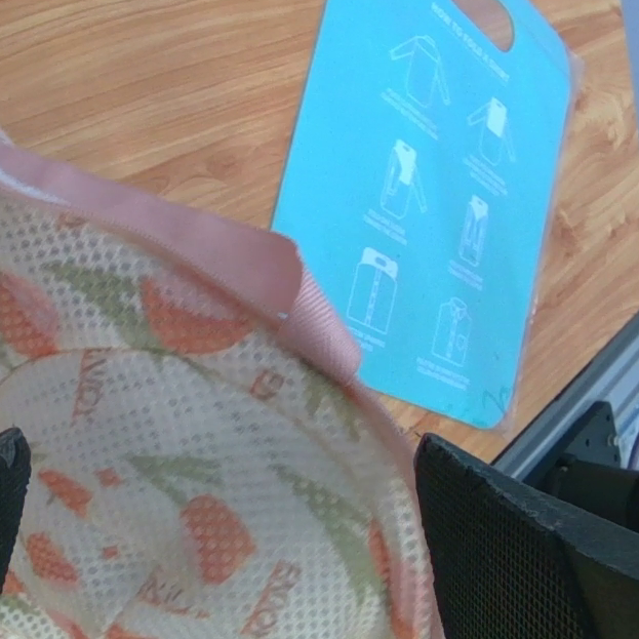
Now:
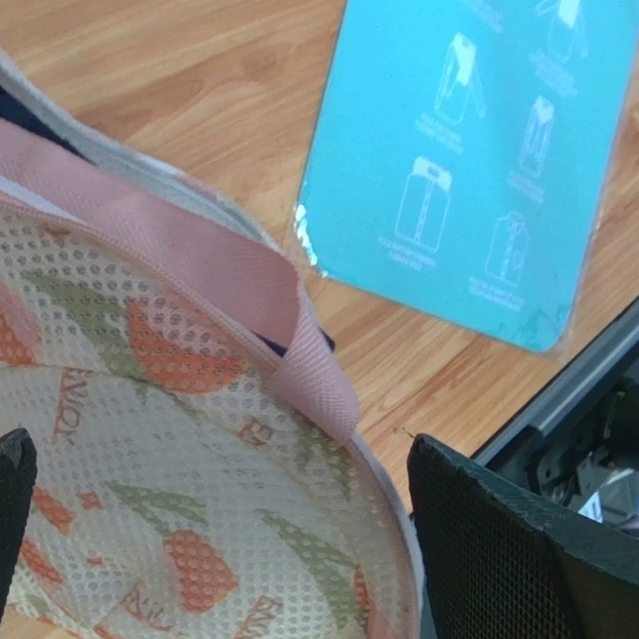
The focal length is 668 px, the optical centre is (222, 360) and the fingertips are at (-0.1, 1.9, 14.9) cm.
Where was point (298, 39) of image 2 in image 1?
[256, 142]
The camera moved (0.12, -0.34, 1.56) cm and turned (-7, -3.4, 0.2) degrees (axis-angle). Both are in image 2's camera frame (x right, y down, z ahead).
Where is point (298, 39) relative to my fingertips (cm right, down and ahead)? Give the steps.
Match in image 1: (256, 142)
Lens distortion: small
Corrected for the turn = (256, 142) rotated by (7, 3.4, -0.2) degrees = (298, 46)
Disparity in y = 46 - 39 = 7 px, too small to triangulate
Depth ≈ 30.0 cm
Right of the camera = (x - centre x) · depth / focal length = (298 - 222) · 30.0 / 668 = 3.4 cm
Down from the camera = (y - centre y) · depth / focal length = (39 - 360) · 30.0 / 668 = -14.4 cm
From the fingertips = (right, down, depth) - fingertips = (3.4, -14.4, 30.0) - (-0.1, 1.9, 14.9) = (3.5, -16.3, 15.1) cm
Between the fingers? no
